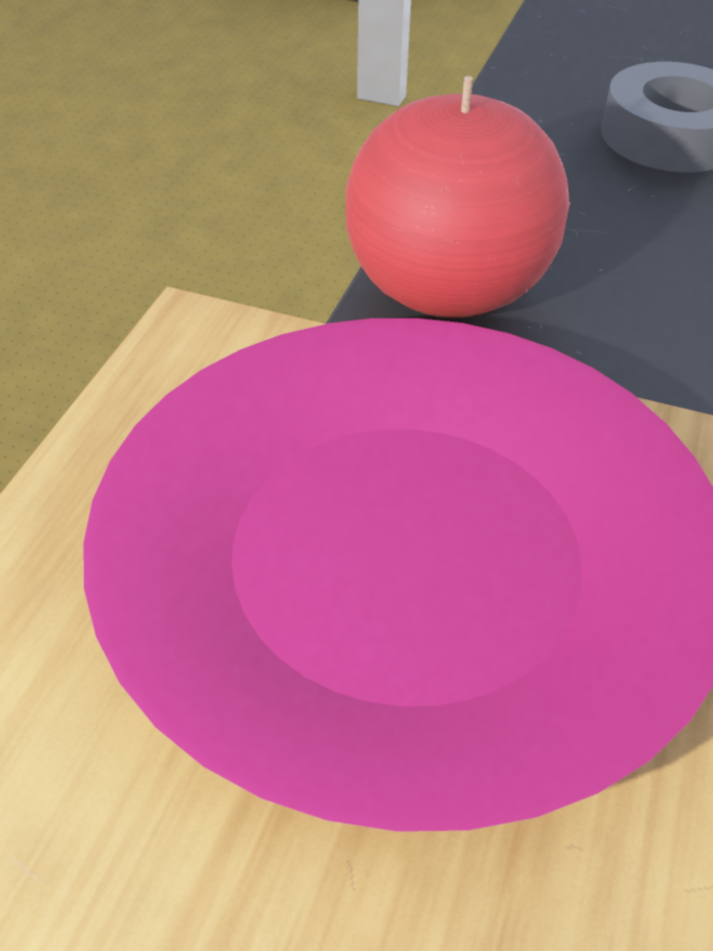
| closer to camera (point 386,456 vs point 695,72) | point 386,456 |
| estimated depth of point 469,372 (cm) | 30.3 |
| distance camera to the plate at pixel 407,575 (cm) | 26.1 |
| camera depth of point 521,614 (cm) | 25.3 |
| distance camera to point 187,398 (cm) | 28.7 |
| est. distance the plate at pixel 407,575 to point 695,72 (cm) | 29.2 |
